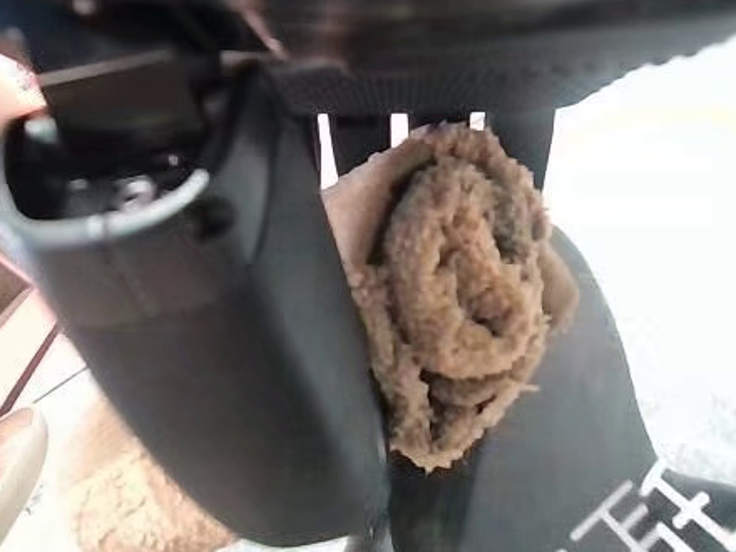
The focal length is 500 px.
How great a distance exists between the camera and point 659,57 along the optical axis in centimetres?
5.9

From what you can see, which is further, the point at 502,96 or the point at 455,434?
the point at 455,434

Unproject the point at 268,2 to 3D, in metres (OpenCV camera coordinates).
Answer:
(-0.011, -0.029, 0.054)

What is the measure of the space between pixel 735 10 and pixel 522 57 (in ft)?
0.074

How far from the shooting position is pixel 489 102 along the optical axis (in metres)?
0.070

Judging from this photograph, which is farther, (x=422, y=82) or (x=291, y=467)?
(x=291, y=467)

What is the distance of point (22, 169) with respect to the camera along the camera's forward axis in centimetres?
6.1

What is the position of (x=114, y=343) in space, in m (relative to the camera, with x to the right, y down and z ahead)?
(-0.033, 0.009, 0.068)

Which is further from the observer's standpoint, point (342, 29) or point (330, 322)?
point (330, 322)

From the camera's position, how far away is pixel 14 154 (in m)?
0.061

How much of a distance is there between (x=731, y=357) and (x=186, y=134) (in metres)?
0.600

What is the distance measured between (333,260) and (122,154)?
0.108 feet

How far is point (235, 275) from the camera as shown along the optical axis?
0.064m

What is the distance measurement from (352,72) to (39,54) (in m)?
0.034

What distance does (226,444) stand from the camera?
0.080m

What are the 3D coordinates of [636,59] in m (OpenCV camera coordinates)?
(0.032, -0.026, 0.059)

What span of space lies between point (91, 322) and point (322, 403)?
3.5cm

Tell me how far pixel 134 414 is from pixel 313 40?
57 mm

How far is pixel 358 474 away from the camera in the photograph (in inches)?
3.49

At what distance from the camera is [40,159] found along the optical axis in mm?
62

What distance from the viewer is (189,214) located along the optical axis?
0.059m
